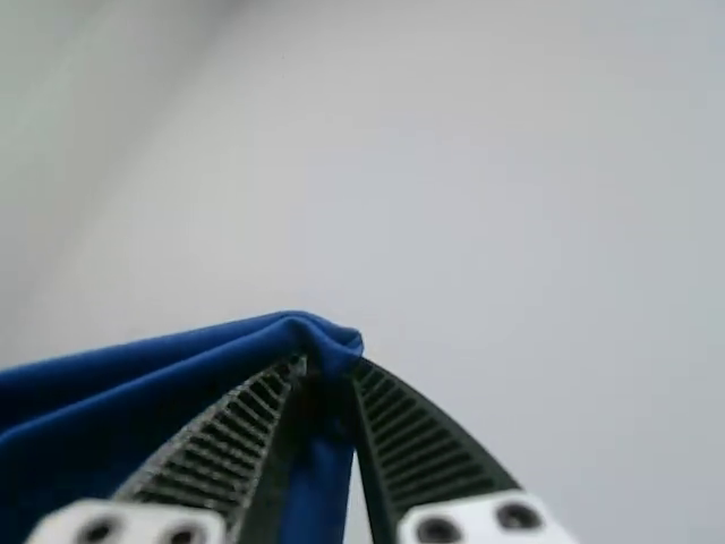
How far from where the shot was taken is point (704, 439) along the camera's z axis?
0.33m

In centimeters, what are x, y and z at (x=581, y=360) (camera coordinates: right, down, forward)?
(16.1, 6.9, 37.2)

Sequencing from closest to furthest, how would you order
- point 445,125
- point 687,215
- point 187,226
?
point 687,215, point 445,125, point 187,226

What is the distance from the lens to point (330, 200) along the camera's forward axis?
19.38 inches

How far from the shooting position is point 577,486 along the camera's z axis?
348 millimetres

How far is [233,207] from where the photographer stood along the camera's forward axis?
532 millimetres

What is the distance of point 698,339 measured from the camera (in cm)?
35.1

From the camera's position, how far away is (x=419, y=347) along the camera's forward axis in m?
0.41

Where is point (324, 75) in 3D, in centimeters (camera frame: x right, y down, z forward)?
(-3.5, -20.0, 54.1)

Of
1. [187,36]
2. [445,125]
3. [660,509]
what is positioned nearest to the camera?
[660,509]

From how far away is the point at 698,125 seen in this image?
0.40 m

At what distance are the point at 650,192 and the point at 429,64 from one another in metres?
0.23

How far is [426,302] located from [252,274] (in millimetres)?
177

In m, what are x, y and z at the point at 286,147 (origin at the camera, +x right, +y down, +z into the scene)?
(-0.074, -0.121, 0.531)

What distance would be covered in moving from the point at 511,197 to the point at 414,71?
0.554 feet

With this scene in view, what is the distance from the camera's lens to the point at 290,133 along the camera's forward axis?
1.754 feet

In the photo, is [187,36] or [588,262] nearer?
[588,262]

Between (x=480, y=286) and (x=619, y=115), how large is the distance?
0.587 ft

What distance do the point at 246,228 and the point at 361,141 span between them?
14.4 centimetres

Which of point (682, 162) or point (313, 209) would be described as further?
point (313, 209)

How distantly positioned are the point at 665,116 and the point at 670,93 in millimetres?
21

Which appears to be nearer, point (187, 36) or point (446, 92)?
point (446, 92)

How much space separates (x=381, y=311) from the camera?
1.436 ft
